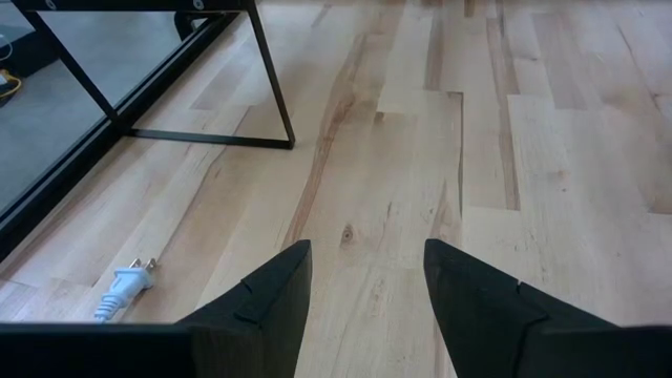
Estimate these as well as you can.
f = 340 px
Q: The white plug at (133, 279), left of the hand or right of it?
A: Left for the white plug at (133, 279).
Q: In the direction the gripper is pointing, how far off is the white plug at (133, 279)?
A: 102 millimetres forward.
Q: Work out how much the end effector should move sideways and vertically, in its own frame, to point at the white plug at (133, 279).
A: Move the gripper 153 millimetres left and 81 millimetres down.
